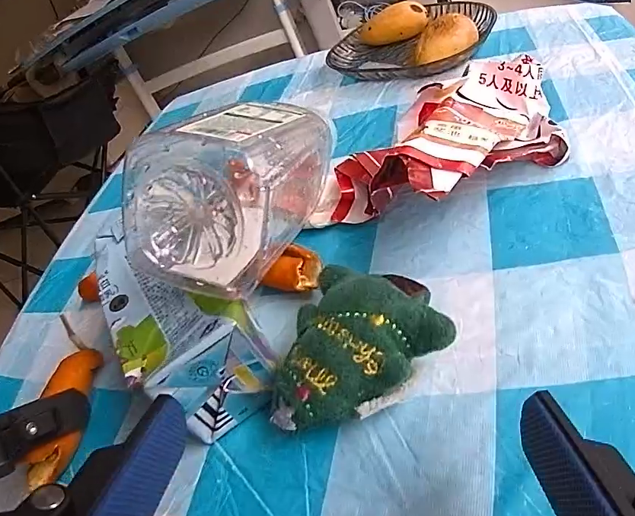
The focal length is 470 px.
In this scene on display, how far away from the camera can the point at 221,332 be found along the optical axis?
0.503 ft

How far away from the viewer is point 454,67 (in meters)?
0.323

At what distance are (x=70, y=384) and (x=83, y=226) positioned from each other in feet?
0.685

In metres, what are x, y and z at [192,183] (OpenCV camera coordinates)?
(-0.041, -0.024, 0.149)

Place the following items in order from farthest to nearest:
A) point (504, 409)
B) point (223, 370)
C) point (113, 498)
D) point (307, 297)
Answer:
point (307, 297)
point (223, 370)
point (504, 409)
point (113, 498)

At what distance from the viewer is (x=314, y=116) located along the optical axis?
217mm

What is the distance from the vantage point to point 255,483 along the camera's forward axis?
0.498ft

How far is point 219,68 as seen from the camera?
59.46 inches

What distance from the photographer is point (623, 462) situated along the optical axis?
71 millimetres

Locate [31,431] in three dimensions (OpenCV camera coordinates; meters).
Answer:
(-0.117, 0.068, 0.155)

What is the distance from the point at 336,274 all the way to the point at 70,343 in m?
0.179

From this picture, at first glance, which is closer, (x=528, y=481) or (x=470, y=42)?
(x=528, y=481)

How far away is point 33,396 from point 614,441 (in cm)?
28.9

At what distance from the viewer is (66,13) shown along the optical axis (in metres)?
1.473

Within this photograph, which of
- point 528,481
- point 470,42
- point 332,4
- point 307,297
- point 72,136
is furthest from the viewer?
point 332,4

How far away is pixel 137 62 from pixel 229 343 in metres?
1.689

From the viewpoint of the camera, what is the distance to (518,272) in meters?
0.174

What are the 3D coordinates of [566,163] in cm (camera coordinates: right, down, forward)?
(12.4, -4.9, 20.7)

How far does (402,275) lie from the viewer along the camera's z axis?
0.199 metres

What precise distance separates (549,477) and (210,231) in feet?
0.404

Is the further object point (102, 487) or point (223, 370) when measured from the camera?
point (223, 370)

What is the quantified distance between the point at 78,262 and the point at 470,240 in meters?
0.282

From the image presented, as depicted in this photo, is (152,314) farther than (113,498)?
Yes
